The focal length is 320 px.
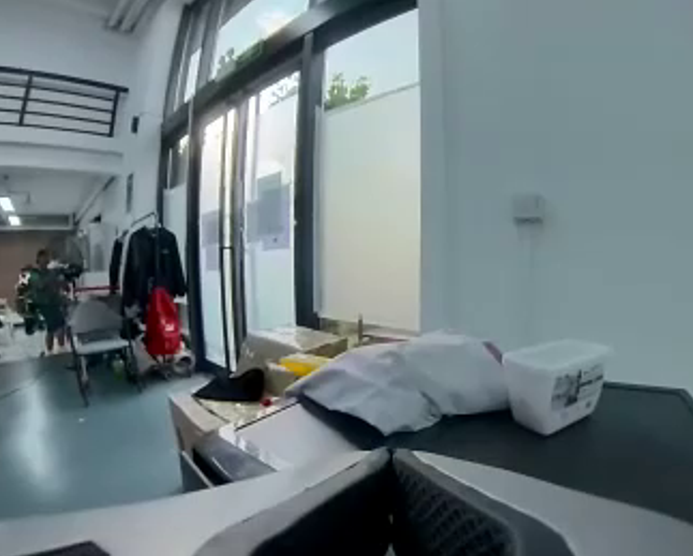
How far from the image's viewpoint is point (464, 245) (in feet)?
3.409

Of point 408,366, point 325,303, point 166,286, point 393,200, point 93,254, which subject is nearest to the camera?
point 408,366

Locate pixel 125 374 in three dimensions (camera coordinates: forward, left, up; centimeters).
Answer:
(282.5, 216.2, -90.2)

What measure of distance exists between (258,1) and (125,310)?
10.015 feet

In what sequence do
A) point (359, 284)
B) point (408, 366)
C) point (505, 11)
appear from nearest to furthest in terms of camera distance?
point (408, 366) → point (505, 11) → point (359, 284)

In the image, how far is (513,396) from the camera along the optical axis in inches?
13.85

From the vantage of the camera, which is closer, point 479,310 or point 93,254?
point 479,310

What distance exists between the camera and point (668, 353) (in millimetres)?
633

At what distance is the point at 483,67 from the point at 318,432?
3.912 feet

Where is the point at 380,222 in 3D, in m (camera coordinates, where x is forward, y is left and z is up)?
(1.664, -0.174, 0.292)

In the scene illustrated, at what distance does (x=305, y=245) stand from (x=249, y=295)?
2.540 feet

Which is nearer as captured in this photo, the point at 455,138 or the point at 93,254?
the point at 455,138

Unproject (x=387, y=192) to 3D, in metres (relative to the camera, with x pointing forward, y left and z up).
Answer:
(1.631, -0.203, 0.444)

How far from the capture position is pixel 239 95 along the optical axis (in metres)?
2.488

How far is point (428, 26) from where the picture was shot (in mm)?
1065

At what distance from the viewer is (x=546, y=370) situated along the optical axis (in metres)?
0.310

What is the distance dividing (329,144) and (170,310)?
6.575 ft

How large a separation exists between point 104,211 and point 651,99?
6320 mm

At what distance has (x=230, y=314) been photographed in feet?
8.477

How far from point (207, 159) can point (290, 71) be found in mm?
1251

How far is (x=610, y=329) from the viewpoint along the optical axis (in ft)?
2.451

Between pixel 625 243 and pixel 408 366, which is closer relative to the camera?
pixel 408 366

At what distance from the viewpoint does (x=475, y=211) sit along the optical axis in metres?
1.008
